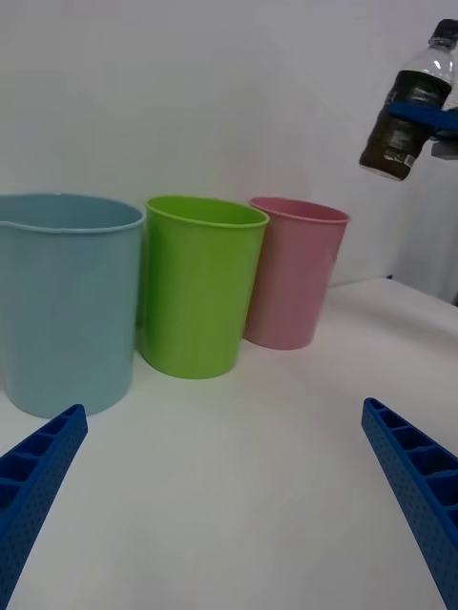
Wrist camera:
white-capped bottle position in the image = not in frame
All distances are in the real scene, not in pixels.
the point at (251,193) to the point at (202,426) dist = 42.5 centimetres
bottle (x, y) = (423,89)
